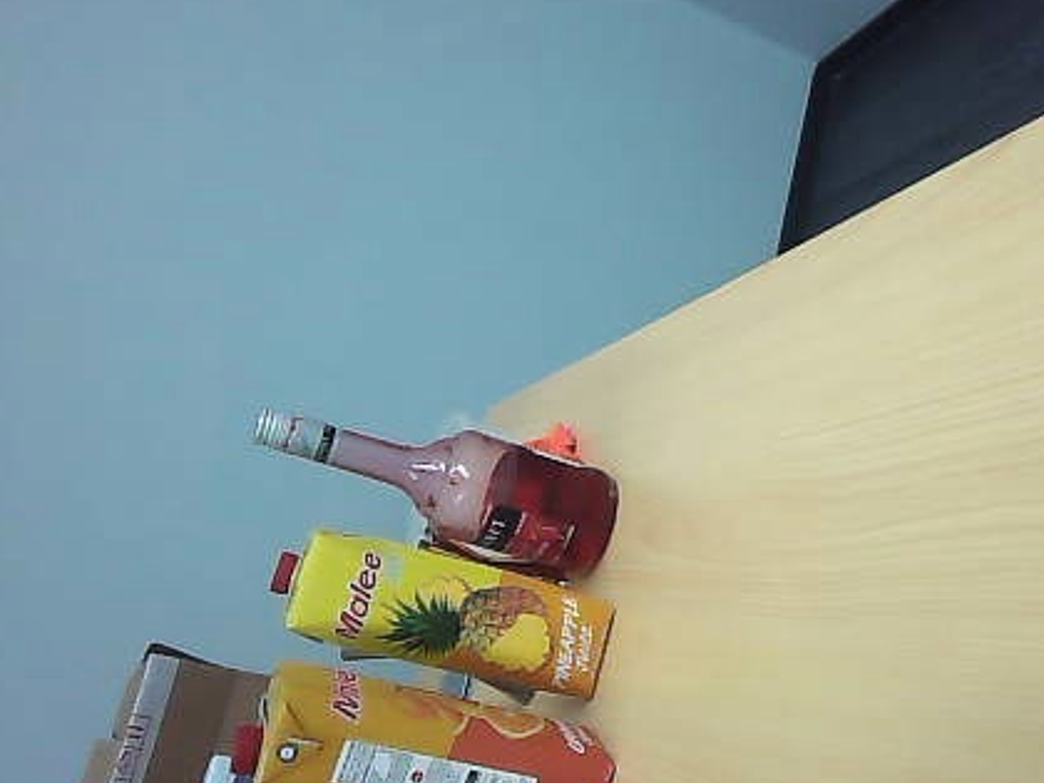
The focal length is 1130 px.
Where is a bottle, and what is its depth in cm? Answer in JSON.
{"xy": [473, 490], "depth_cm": 88.0}
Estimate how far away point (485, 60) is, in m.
1.920
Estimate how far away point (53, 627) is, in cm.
147.4
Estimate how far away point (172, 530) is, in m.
1.562
